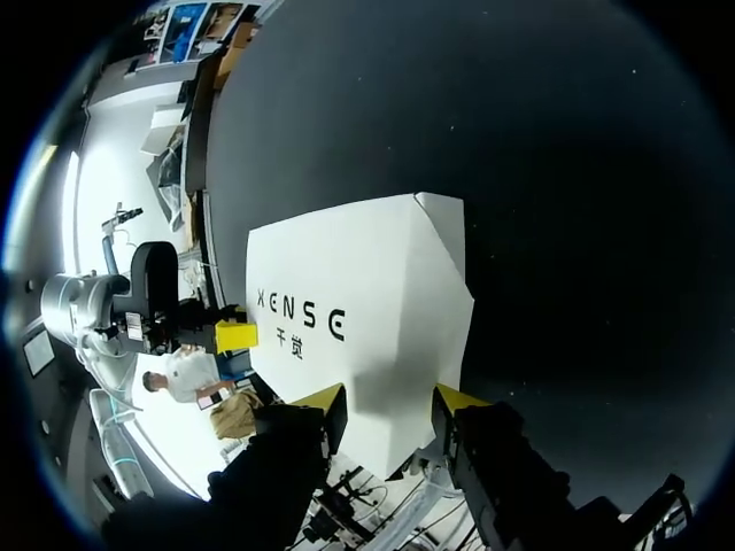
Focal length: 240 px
### What's the length of the vector from the surface at <380, 229> to the surface at <507, 186>?
Options: 7 centimeters | 4 centimeters
7 centimeters

### Distance between the surface at <369, 400> and the surface at <474, 158> please
Options: 7 centimeters | 4 centimeters | 13 centimeters
13 centimeters

### Could you work out the distance between the surface at <423, 172> and the surface at <391, 124>?
Options: 2 centimeters | 4 centimeters
4 centimeters

### Does the surface at <423, 172> appear deeper in the image than the surface at <380, 229>?
Options: Yes | No
Yes

### From the camera, how far is the surface at <419, 123>?
Options: 5 centimeters | 12 centimeters
12 centimeters

### How far into the scene is the surface at <507, 186>, counting from the camera?
Options: 5 centimeters | 10 centimeters
10 centimeters

